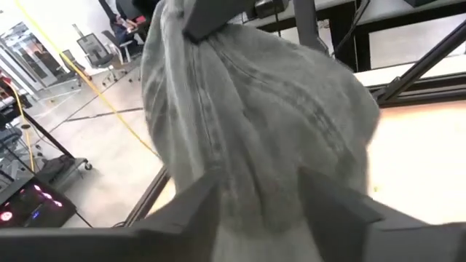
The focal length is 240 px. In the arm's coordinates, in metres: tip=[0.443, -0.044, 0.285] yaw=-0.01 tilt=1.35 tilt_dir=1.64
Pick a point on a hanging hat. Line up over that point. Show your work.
Hanging hat: at (255, 108)
Spot straight below the gripper: (256, 174)
Error right in the picture ~ 0.008 m
Error up in the picture ~ 0.020 m
Picture right, in the arm's axes = (cos(yaw), sin(yaw)) = (cos(-0.01), sin(-0.01)) = (1.000, -0.010)
Picture up, in the arm's axes = (-sin(yaw), cos(yaw)) = (0.010, 1.000)
Move = error right * picture right + error up * picture up = 0.008 * (1.000, -0.010) + 0.020 * (0.010, 1.000) = (0.008, 0.020) m
Goal = tip + move = (0.443, -0.044) + (0.008, 0.020) = (0.451, -0.024) m
Length of the move = sqrt(0.008**2 + 0.020**2) = 0.022 m
Lined up before moving (within 0.02 m)? 0.022 >= 0.02, so no
